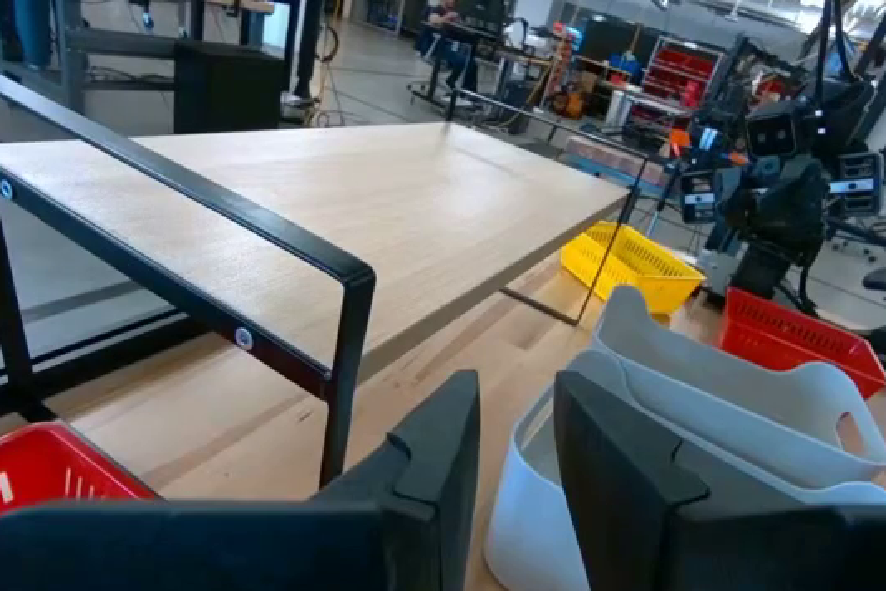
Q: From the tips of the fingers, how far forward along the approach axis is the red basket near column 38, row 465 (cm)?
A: approximately 8.3 cm
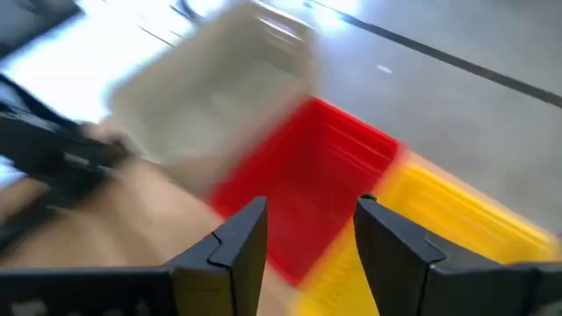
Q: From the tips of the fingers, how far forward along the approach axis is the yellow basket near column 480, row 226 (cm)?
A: approximately 10.3 cm
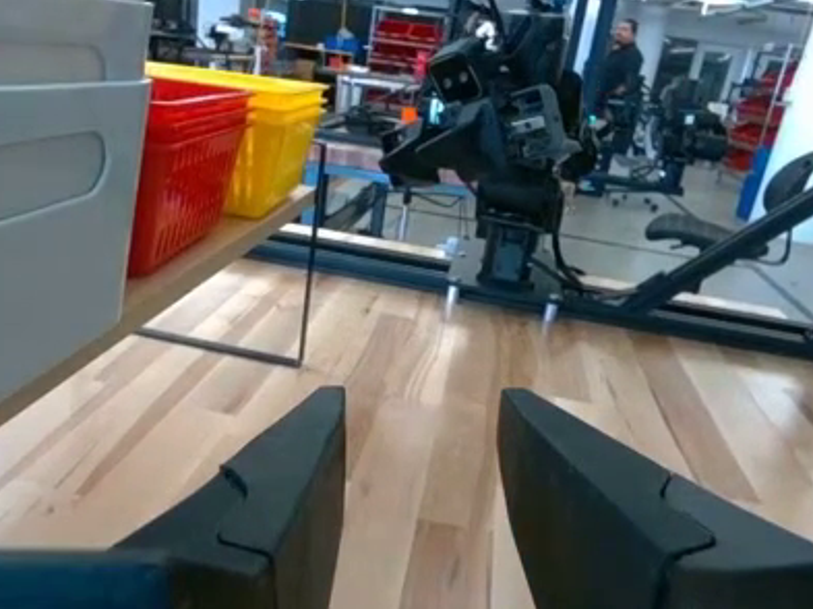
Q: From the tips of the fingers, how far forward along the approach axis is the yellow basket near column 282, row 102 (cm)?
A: approximately 29.4 cm
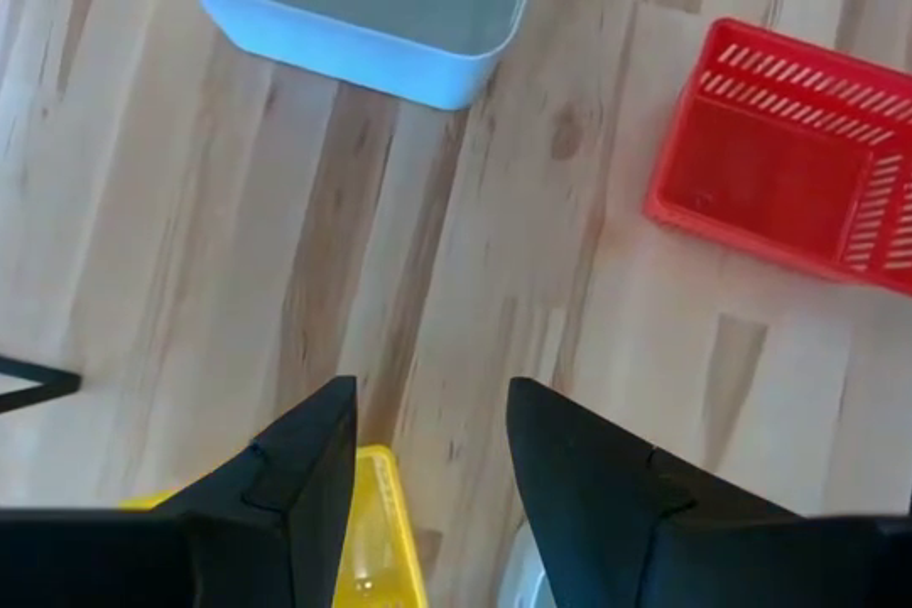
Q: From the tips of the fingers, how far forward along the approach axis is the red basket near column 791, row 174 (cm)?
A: approximately 25.7 cm
